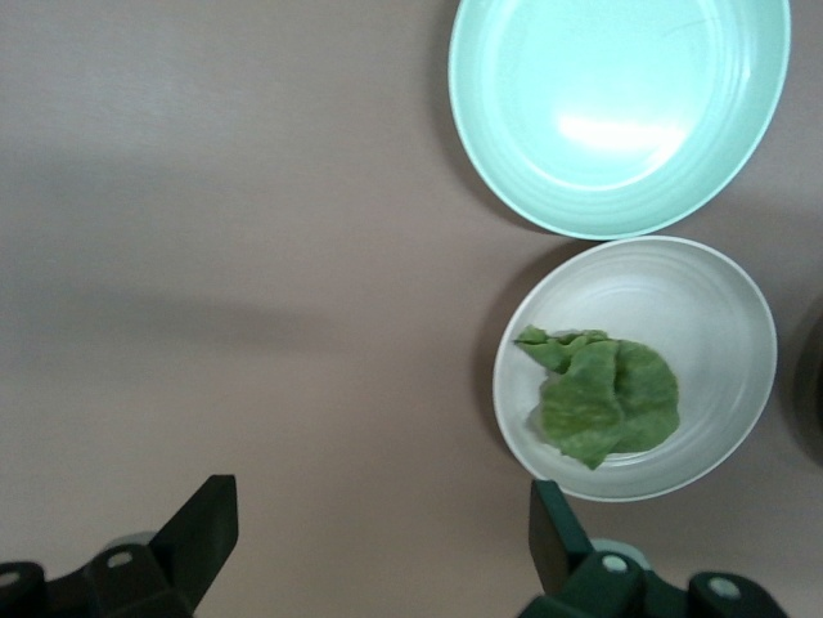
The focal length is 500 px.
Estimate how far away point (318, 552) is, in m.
0.404
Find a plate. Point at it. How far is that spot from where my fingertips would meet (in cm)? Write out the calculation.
Where the fingertips would meet: pixel (384, 503), depth ≈ 16.4 cm
Plate: pixel (607, 115), depth ≈ 31.5 cm
Forward = object depth − fingertip depth = 31.5 − 16.4 = 15.1 cm
Right of the fingertips ≈ 13.2 cm
Down from the fingertips ≈ -18.9 cm
Total distance = √(forward² + right² + down²) = √(15.1² + 13.2² + (-18.9)²) = 27.6 cm
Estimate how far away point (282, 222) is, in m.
0.332
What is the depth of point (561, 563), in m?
0.116
